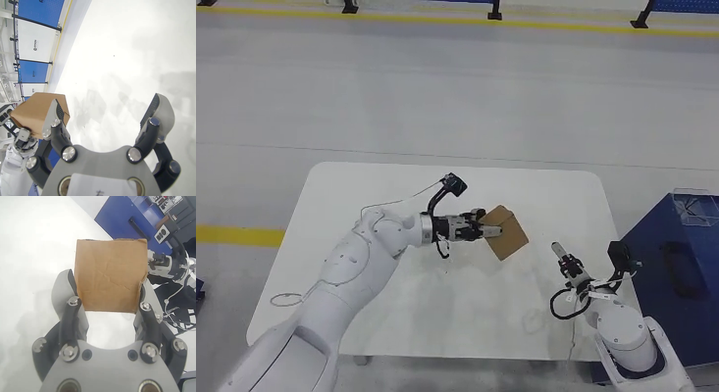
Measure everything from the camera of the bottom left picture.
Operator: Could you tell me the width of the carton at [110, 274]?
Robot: 3.1 inches
